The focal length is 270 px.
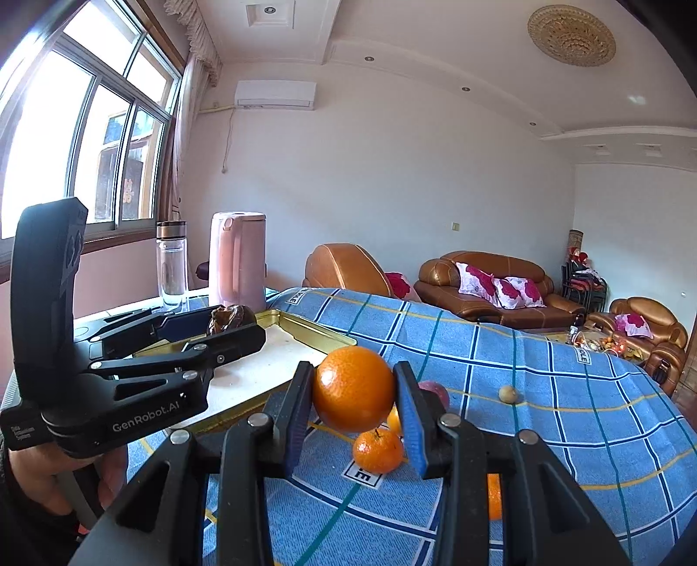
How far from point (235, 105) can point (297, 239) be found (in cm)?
158.7

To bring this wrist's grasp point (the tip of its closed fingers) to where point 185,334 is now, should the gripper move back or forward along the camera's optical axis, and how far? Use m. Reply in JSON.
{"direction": "forward", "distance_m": 0.034}

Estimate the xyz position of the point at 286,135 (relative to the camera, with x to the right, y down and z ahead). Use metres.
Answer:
(-0.631, -1.612, 2.209)

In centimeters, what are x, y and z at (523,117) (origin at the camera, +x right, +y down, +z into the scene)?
(229.8, -243.2, 238.7)

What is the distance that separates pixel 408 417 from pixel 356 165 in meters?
2.74

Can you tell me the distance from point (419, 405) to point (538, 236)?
13.588 feet

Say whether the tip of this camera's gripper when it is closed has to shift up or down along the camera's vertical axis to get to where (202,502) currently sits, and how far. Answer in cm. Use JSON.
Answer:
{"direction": "down", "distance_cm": 2.3}

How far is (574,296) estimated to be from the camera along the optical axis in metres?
2.79

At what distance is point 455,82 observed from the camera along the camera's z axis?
2.12 metres

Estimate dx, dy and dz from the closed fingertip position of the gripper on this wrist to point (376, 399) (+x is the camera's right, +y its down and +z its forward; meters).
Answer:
(0.009, 0.003, -0.030)

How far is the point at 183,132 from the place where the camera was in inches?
63.93

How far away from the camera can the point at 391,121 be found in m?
2.36

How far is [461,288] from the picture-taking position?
7.870 feet

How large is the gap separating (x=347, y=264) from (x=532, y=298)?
2.25m

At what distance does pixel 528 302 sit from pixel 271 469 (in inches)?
119.82

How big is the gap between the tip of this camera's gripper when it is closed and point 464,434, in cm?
7.0

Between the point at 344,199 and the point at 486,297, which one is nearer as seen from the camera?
the point at 486,297

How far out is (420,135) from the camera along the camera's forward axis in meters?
2.46

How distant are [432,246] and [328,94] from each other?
6.627 ft

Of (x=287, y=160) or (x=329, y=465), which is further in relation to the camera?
(x=287, y=160)

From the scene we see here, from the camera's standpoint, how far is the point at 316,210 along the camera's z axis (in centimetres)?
250.5

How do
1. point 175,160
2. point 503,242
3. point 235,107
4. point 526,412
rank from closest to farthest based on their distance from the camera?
point 526,412 → point 175,160 → point 235,107 → point 503,242

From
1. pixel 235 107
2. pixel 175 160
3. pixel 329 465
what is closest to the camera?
pixel 329 465

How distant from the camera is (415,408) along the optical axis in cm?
8.4

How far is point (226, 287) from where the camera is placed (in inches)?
18.28

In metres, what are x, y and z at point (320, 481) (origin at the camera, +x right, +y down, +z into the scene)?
(-0.028, 0.164, 0.200)

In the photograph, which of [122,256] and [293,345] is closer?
[293,345]
